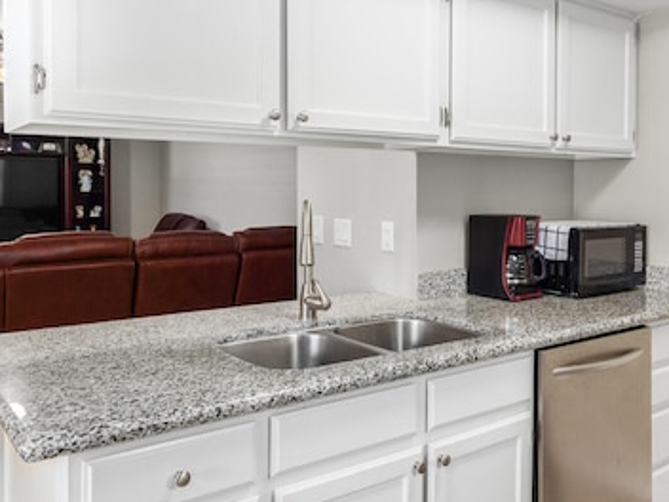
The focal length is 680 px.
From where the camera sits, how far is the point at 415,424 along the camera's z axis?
176 centimetres

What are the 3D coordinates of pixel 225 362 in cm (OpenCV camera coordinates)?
(-27, 27, 172)

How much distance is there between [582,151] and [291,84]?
1393 mm

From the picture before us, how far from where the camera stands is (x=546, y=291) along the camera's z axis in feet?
8.73

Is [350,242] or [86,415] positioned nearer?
[86,415]

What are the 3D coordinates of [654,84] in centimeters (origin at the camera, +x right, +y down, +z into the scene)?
(139, -72, 283)

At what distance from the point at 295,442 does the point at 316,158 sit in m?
1.65

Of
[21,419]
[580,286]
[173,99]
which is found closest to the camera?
[21,419]

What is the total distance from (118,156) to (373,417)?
6731 millimetres

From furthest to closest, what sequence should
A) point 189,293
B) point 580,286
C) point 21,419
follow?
point 189,293, point 580,286, point 21,419

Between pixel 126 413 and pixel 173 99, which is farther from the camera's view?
pixel 173 99

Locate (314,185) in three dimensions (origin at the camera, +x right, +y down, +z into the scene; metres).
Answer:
(-0.09, -0.30, 3.00)

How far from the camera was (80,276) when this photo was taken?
11.4ft

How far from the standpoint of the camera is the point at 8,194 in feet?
22.7

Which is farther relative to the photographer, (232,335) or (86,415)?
(232,335)

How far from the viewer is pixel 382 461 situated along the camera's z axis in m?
1.70

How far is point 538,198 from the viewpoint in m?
3.02

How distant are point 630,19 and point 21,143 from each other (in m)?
6.11

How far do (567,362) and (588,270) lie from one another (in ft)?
2.05

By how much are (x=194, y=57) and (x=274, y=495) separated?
3.53ft

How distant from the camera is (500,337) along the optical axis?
197 cm

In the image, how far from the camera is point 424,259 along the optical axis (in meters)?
2.58

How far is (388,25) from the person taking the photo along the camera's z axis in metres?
2.06
